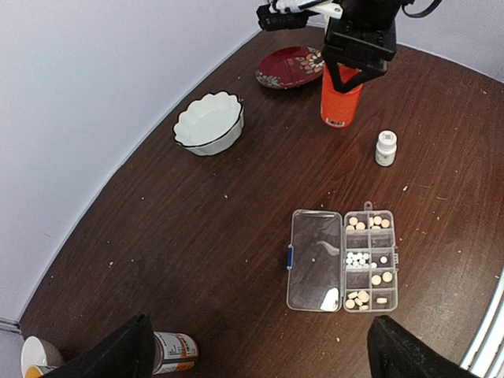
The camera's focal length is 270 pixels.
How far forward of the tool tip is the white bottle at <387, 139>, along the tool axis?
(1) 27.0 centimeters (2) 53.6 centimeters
1

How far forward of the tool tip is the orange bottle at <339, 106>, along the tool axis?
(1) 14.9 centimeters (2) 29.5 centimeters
2

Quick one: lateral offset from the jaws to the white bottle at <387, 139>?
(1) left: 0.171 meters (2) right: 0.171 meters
2

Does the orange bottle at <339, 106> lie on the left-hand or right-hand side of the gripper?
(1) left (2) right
2

